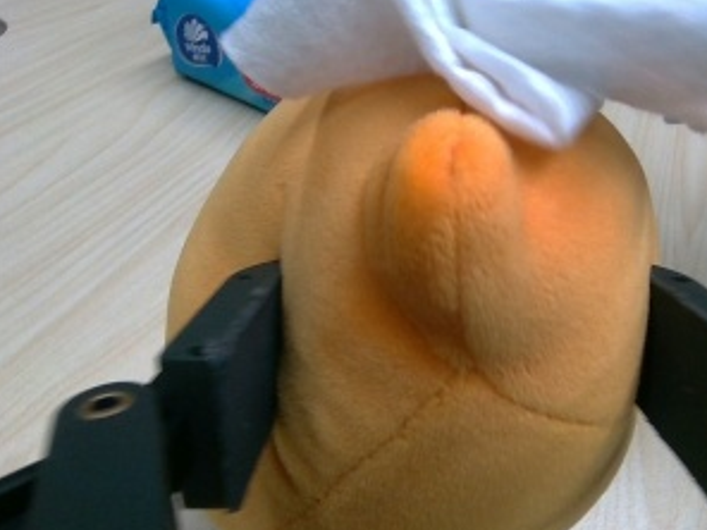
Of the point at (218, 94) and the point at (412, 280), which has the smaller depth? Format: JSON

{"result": "point at (412, 280)"}

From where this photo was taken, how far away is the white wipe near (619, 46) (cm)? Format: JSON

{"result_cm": 8.0}

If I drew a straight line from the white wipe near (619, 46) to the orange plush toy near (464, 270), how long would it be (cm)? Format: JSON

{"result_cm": 4.8}

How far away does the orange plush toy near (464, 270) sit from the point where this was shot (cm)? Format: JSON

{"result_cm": 6.7}

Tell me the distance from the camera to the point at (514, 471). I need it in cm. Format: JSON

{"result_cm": 7.3}

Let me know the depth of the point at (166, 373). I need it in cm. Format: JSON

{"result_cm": 6.7}

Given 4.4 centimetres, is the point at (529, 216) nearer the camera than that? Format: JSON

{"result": false}

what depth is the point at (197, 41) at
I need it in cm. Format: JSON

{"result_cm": 29.0}

